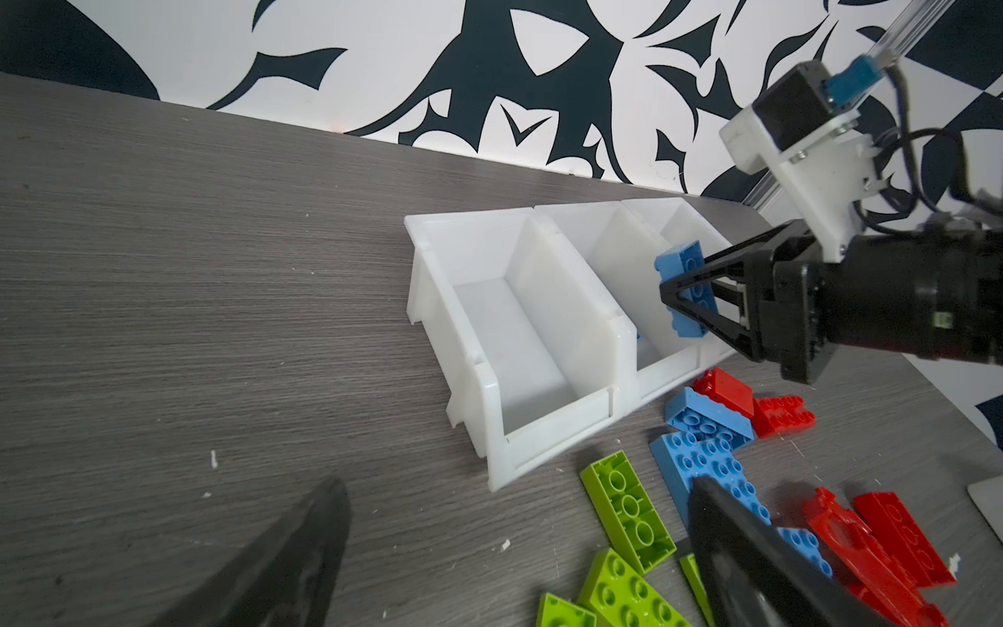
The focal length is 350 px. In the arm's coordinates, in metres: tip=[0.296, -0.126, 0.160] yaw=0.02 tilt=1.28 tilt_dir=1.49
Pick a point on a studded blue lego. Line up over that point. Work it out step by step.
Studded blue lego: pixel (687, 458)
Spot straight below the gripper: (429, 597)
Gap right in the image ≈ 0.186 m
Gap up in the image ≈ 0.082 m
Image right, in the arm's axes = (cos(yaw), sin(yaw)) = (cos(0.02), sin(0.02)) = (1.000, 0.020)
Image up, in the arm's axes = (-sin(yaw), cos(yaw)) = (-0.020, 1.000)
Move = gap right × image right + gap up × image up = 0.186 × (1.000, 0.020) + 0.082 × (-0.020, 1.000) = (0.184, 0.086) m
Goal = tip + move = (0.296, -0.126) + (0.184, 0.086) = (0.480, -0.040) m
Length of the move = √(0.184² + 0.086²) = 0.203 m
Already lined up (within 0.02 m)? 0.203 ≥ 0.02, so no
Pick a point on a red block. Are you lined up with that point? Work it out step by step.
Red block: pixel (889, 521)
Spot straight below the gripper: (429, 597)
Gap right in the image ≈ 0.387 m
Gap up in the image ≈ 0.055 m
Image right, in the arm's axes = (cos(yaw), sin(yaw)) = (cos(0.02), sin(0.02)) = (1.000, 0.020)
Image up, in the arm's axes = (-sin(yaw), cos(yaw)) = (-0.020, 1.000)
Move = gap right × image right + gap up × image up = 0.387 × (1.000, 0.020) + 0.055 × (-0.020, 1.000) = (0.386, 0.063) m
Goal = tip + move = (0.296, -0.126) + (0.386, 0.063) = (0.682, -0.063) m
Length of the move = √(0.386² + 0.063²) = 0.391 m
Lined up (within 0.02 m)? 0.391 ≥ 0.02, so no
